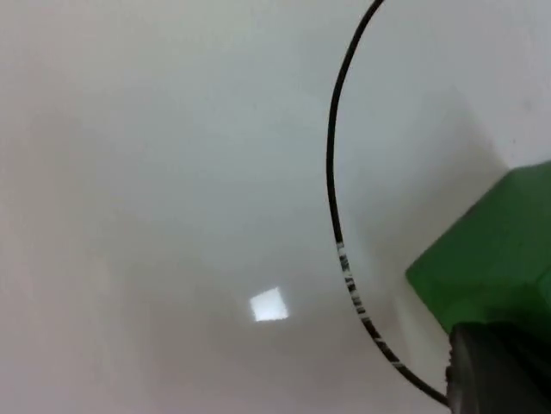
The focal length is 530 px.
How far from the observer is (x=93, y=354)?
13.2 cm

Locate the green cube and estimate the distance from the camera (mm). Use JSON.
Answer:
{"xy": [495, 260], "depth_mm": 123}

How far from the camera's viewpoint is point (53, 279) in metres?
0.132

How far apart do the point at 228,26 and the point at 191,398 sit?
0.334 feet

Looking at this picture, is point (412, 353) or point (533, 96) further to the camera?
point (533, 96)

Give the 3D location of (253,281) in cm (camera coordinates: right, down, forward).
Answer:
(-0.7, 1.8, 14.5)

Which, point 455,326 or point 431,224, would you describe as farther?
point 431,224

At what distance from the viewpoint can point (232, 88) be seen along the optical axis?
0.488 feet

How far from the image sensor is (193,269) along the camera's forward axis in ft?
0.463

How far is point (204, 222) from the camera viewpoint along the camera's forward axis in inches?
5.63

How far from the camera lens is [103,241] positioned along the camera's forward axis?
0.445ft

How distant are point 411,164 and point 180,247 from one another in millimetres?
74

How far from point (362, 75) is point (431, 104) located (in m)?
0.024

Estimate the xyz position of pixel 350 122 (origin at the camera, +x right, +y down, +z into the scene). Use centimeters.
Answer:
(2.1, -2.8, 15.7)

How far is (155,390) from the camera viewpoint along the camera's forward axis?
0.444 feet

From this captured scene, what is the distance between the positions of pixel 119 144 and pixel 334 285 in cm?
7.0

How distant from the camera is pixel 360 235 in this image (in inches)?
6.09
